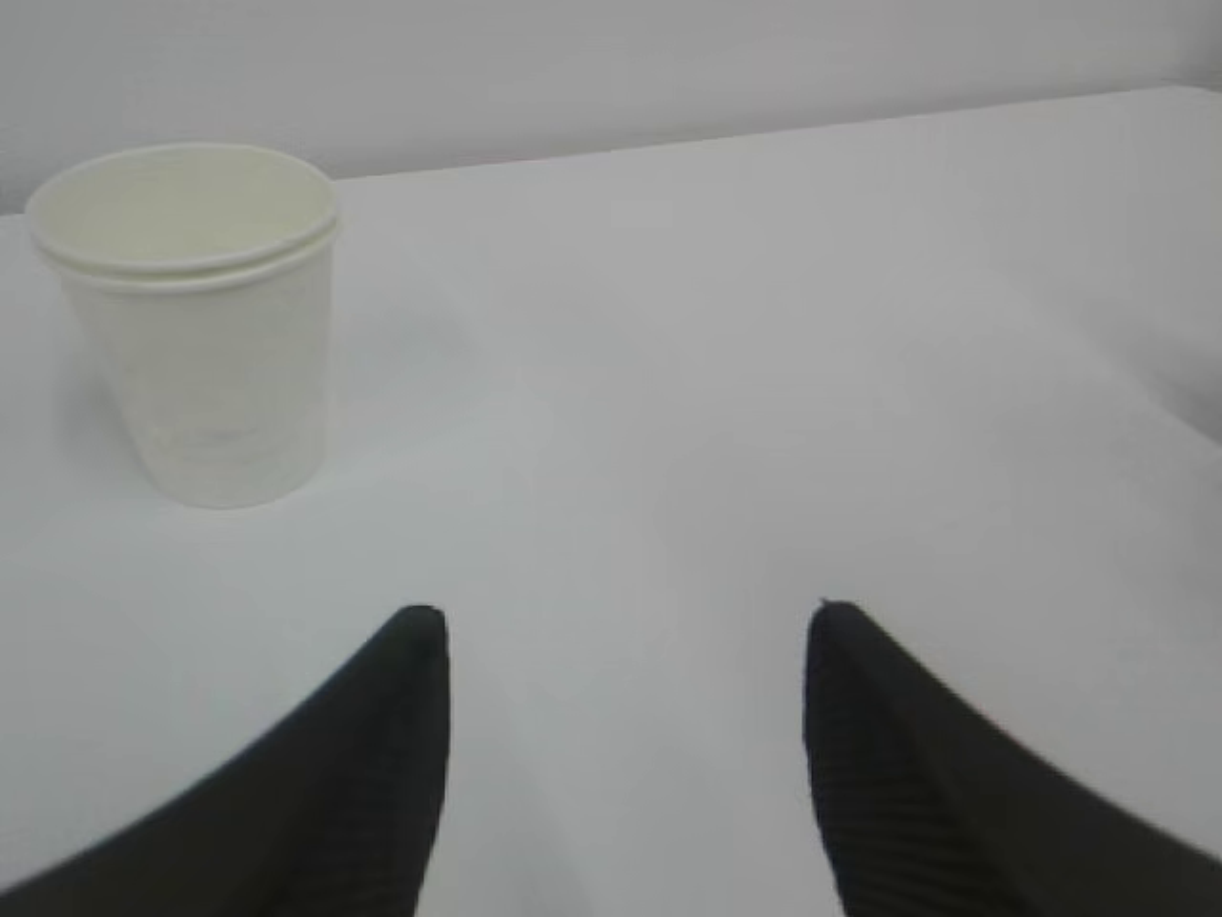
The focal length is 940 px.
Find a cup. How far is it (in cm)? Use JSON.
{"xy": [163, 272], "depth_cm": 22.8}
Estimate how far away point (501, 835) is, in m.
0.21
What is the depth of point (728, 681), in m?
0.25
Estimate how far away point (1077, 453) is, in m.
0.35
